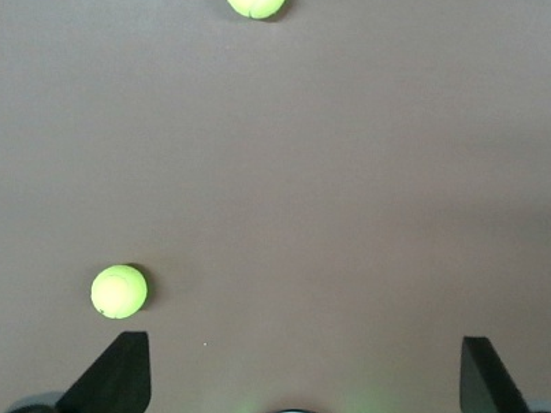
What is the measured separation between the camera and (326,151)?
0.666m

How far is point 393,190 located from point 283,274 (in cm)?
18.4

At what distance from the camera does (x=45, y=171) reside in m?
0.725

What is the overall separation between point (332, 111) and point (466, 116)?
167 mm

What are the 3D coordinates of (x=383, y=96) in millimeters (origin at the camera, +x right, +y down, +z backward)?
(133, -136, -636)

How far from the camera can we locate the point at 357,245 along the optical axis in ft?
2.283

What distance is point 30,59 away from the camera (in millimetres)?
685

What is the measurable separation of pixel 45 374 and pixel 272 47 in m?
0.566

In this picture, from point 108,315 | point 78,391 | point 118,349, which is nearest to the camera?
point 78,391

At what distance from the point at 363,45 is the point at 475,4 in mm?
142

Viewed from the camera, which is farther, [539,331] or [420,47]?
[539,331]

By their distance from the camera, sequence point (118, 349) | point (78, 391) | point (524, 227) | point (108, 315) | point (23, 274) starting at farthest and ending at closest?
point (23, 274) > point (108, 315) > point (524, 227) > point (118, 349) > point (78, 391)

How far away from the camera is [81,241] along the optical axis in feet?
2.451

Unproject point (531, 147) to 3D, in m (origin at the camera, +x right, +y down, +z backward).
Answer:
(0.320, -0.074, -0.628)

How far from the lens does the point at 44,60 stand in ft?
2.240

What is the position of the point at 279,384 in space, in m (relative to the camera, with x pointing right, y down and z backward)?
(0.008, 0.250, -0.771)

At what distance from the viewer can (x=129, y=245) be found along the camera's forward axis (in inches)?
29.13

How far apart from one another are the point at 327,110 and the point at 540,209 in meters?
0.303

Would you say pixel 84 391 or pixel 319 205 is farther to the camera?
pixel 319 205

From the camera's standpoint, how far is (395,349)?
0.732 meters

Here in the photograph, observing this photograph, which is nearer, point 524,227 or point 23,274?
point 524,227

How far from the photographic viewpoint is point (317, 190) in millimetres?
682

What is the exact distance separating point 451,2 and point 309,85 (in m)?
0.197
